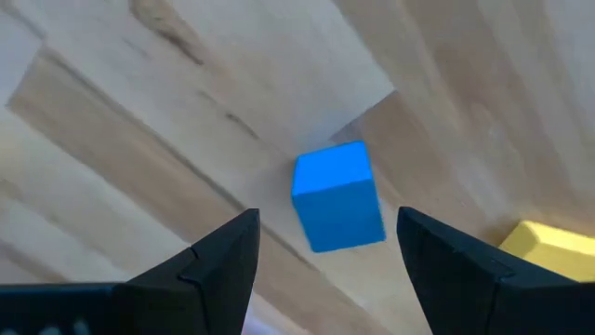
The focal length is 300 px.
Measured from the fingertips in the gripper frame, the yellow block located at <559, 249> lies 10 centimeters to the right, 3 centimeters down and 2 centimeters forward.
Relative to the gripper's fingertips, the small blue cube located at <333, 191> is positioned 0 centimeters to the right, 1 centimeter up and 0 centimeters forward.
